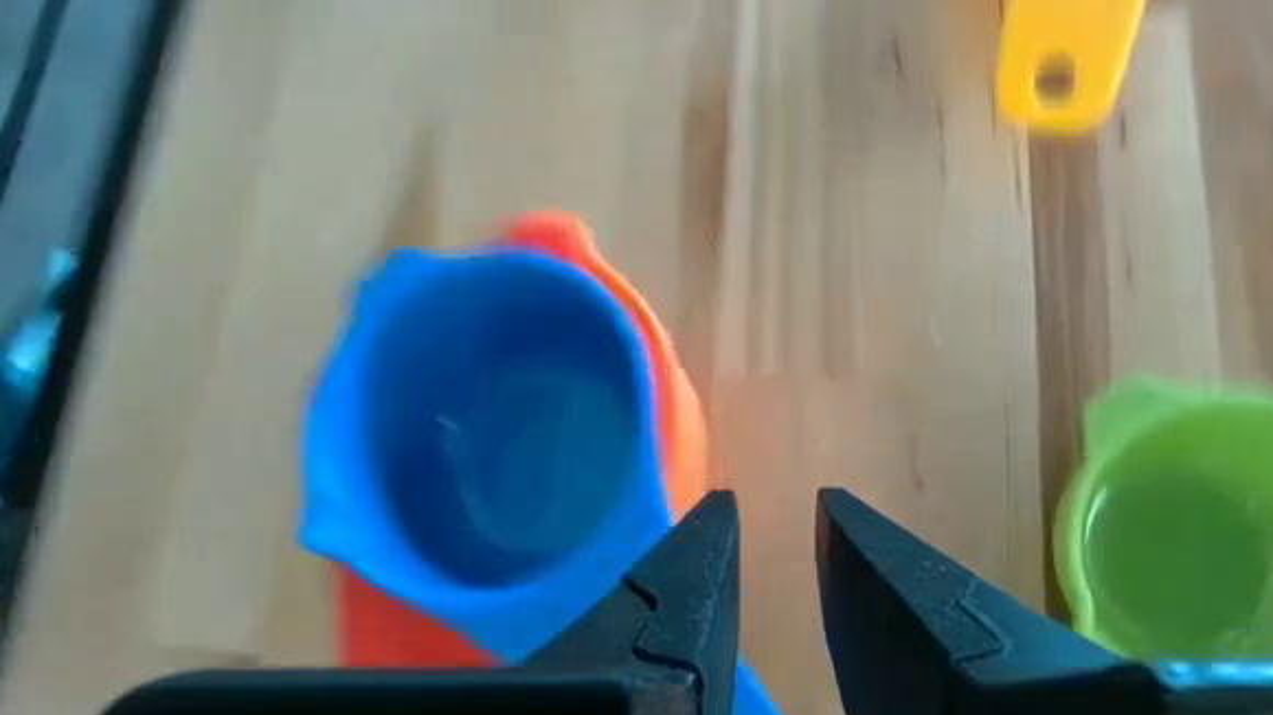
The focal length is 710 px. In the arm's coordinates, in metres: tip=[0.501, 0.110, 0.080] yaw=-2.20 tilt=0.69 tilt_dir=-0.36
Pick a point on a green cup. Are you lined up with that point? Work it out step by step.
Green cup: at (1232, 525)
Spot straight below the gripper: (825, 558)
Offset right in the picture ≈ 0.094 m
Offset up in the picture ≈ 0.004 m
Picture right, in the arm's axes = (cos(yaw), sin(yaw)) = (cos(-2.20), sin(-2.20)) = (-0.589, -0.808)
Picture up, in the arm's axes = (-sin(yaw), cos(yaw)) = (0.808, -0.589)
Move = offset right × picture right + offset up × picture up = 0.094 × (-0.589, -0.808) + 0.004 × (0.808, -0.589) = (-0.052, -0.078) m
New position = tip + move = (0.501, 0.110) + (-0.052, -0.078) = (0.449, 0.032) m
Distance to move = √((-0.052)² + (-0.078)²) = 0.094 m
Lined up (within 0.02 m)? 0.094 ≥ 0.02, so no
